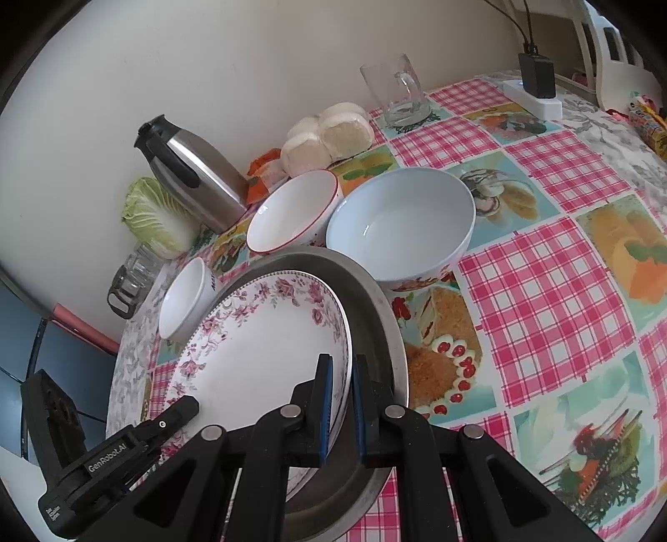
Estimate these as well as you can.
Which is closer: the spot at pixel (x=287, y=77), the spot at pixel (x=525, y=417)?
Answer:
The spot at pixel (x=525, y=417).
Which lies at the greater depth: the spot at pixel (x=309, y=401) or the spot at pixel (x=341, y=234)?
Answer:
The spot at pixel (x=341, y=234).
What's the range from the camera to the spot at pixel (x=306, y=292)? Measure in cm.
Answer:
About 16.7 cm.
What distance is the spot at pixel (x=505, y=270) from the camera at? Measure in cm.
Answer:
About 16.7 cm.
